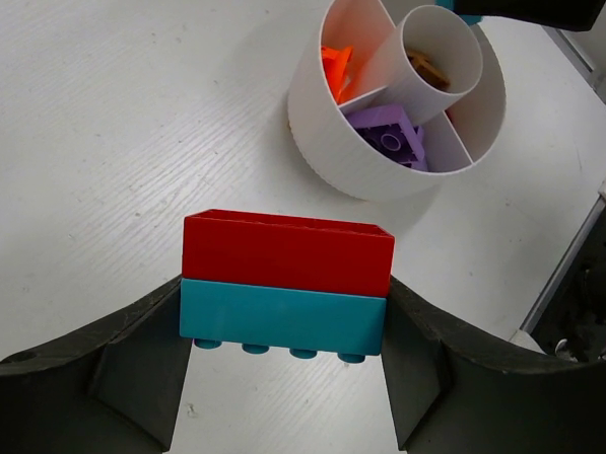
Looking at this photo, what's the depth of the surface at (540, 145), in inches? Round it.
17 in, roughly.
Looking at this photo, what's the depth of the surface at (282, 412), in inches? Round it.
11 in, roughly.
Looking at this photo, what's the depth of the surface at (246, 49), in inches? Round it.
13 in, roughly.
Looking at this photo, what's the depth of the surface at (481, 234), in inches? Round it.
15 in, roughly.
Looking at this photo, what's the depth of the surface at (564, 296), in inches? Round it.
16 in, roughly.
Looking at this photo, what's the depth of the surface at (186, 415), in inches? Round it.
10 in, roughly.
